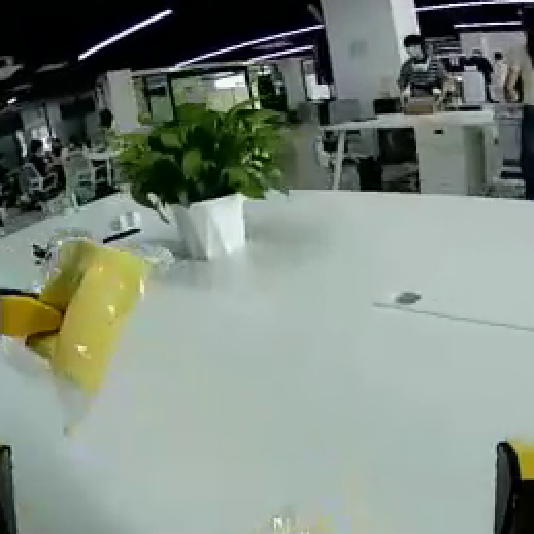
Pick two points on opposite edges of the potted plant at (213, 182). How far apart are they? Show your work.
True size ≈ 32.4 cm
Edges: (126, 182), (279, 182)
Size in the image = 279 - 126 = 153 px
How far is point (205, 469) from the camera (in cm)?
38.0
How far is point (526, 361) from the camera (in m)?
0.428
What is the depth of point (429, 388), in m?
0.431
